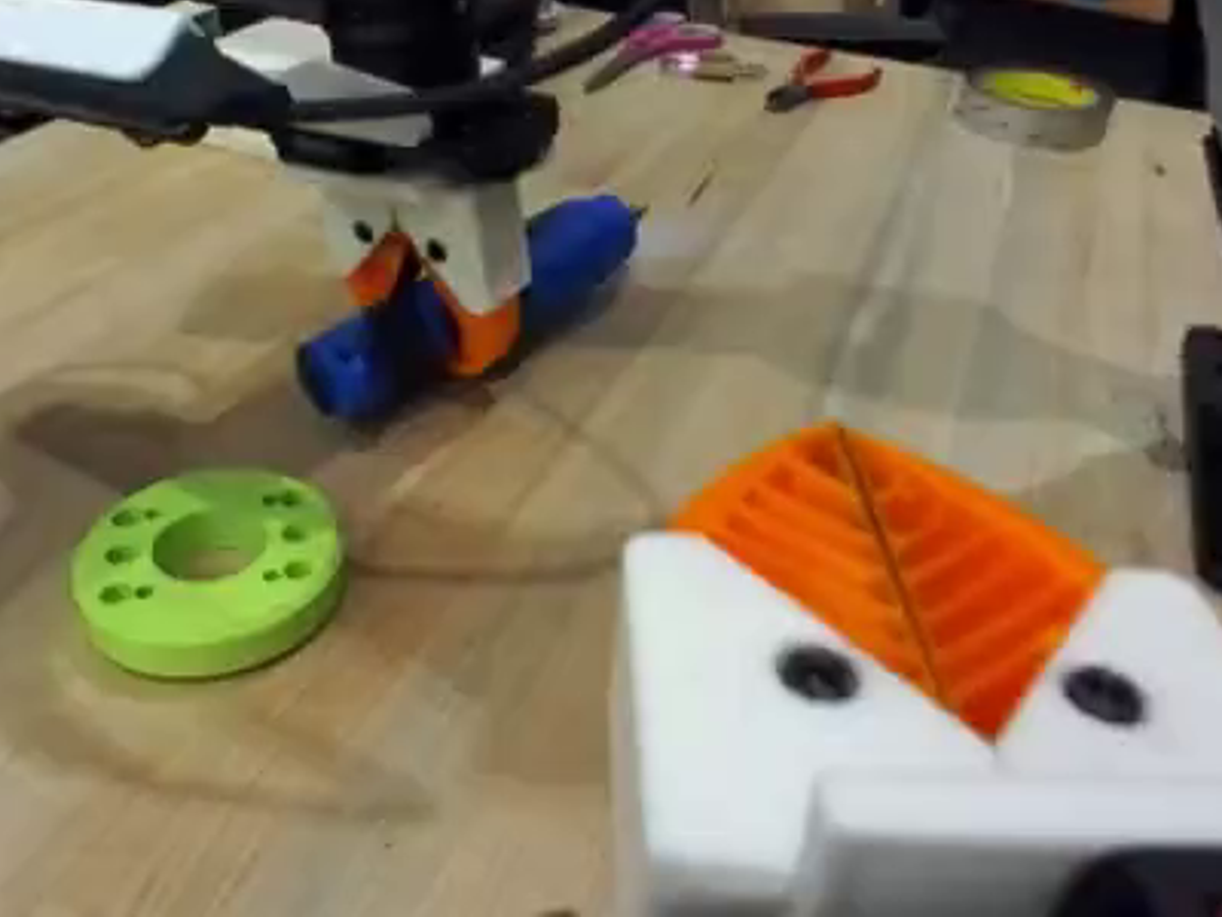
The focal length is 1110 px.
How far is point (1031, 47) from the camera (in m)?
2.02
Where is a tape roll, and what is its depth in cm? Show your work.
Position in the image: (1040, 108)
Opposite edges: (959, 95), (1107, 119)
Apparent size = sqrt((1107 - 959)**2 + (119 - 95)**2) = 150 px
True size ~ 10.3 cm
Depth = focal length * true size / apparent size = 1110 * 10.3 / 150 = 76.2 cm
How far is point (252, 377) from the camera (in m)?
0.50
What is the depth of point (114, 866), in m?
0.30
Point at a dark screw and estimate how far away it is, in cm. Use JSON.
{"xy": [814, 670], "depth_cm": 11.6}
